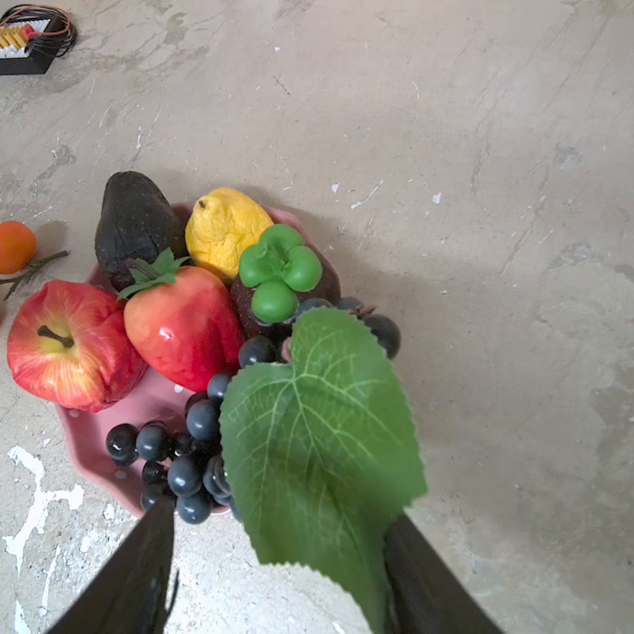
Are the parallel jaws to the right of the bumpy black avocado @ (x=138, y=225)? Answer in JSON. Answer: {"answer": true}
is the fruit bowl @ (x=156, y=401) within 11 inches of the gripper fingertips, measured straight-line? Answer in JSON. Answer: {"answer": true}
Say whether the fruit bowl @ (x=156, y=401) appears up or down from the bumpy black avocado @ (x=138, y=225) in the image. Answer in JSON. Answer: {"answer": "down"}
